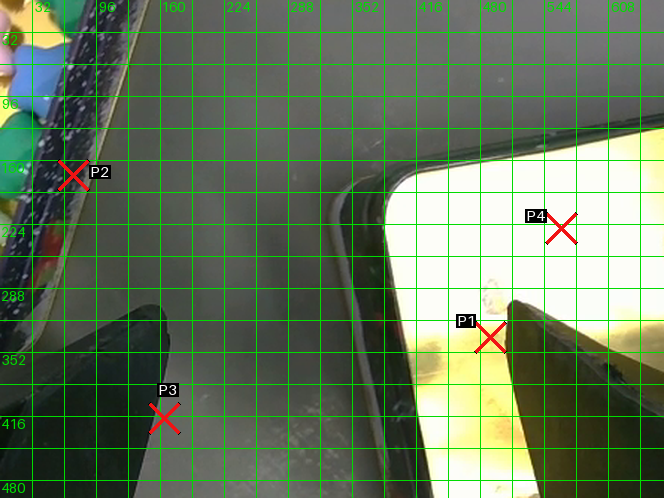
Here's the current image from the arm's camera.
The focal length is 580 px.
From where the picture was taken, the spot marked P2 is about 0.152 m away.
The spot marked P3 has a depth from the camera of 0.185 m.
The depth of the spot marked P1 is 0.204 m.
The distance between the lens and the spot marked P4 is 0.208 m.
